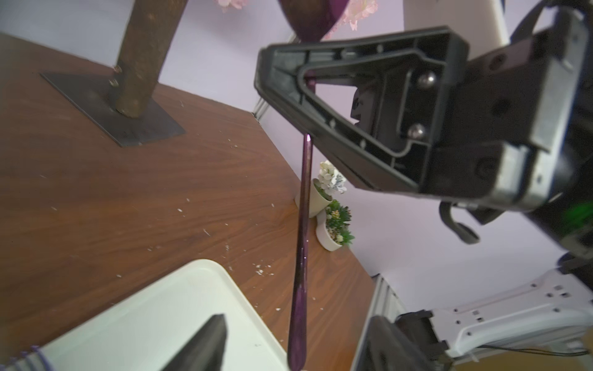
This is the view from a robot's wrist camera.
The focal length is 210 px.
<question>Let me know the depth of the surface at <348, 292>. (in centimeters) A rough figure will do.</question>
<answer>55 centimeters.</answer>
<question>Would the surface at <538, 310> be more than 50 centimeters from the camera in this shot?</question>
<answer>No.</answer>
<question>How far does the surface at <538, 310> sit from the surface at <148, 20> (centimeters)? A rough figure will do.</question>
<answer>69 centimeters.</answer>
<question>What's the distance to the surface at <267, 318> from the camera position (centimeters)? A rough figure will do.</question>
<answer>34 centimeters.</answer>
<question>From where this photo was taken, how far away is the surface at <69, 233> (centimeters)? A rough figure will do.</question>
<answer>23 centimeters.</answer>
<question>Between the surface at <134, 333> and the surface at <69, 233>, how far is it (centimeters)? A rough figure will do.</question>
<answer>13 centimeters.</answer>
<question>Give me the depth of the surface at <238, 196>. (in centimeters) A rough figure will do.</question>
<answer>49 centimeters.</answer>
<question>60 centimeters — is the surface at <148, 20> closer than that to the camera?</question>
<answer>Yes.</answer>
